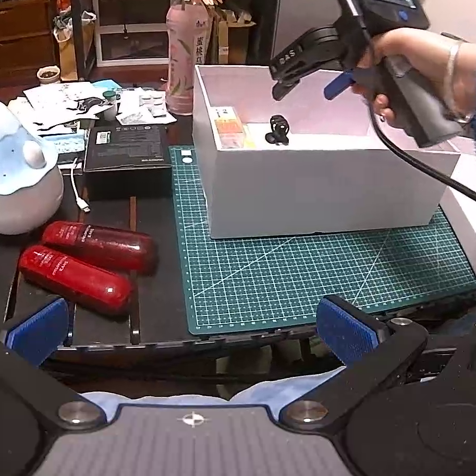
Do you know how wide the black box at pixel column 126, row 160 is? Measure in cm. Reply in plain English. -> A gripper closing on the black box at pixel column 126, row 160 needs an opening of about 10.1 cm.
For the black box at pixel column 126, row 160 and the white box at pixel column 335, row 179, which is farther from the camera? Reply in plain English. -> Given the black box at pixel column 126, row 160 and the white box at pixel column 335, row 179, the farther one from the lens is the black box.
